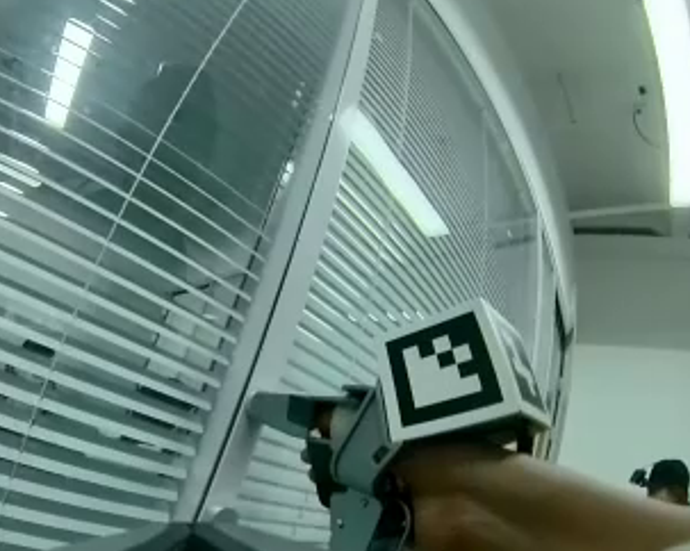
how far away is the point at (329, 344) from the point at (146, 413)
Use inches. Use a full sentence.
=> Measured in 3D, the distance from the point at (146, 413) to the point at (329, 344) is 9.5 in.
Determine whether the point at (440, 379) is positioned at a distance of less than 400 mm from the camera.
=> Yes.
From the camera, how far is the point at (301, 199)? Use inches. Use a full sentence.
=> From the lens, the point at (301, 199) is about 15.3 in away.
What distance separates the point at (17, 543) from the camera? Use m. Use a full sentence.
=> The camera is separated from the point at (17, 543) by 0.118 m.
